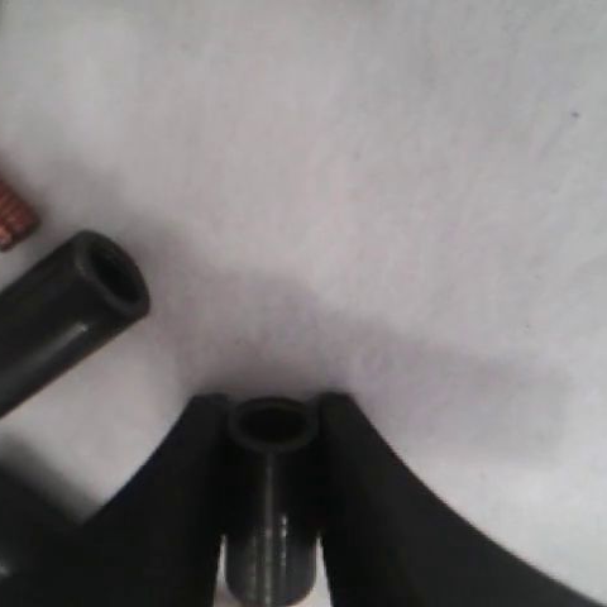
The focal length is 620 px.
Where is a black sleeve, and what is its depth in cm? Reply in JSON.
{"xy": [273, 533], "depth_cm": 10.2}
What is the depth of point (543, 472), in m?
0.115
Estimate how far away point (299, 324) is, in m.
0.114
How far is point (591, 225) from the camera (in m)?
0.102
